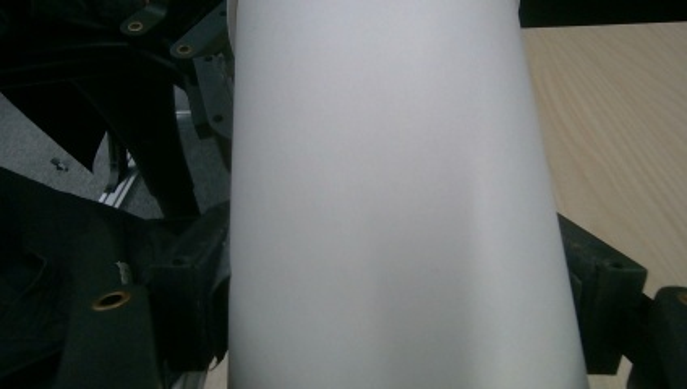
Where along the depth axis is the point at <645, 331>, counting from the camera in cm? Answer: The depth is 6.1 centimetres.
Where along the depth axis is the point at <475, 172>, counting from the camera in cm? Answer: The depth is 6.4 centimetres.
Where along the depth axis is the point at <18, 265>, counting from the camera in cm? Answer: The depth is 27.9 centimetres.
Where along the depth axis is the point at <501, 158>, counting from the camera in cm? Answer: The depth is 6.7 centimetres.
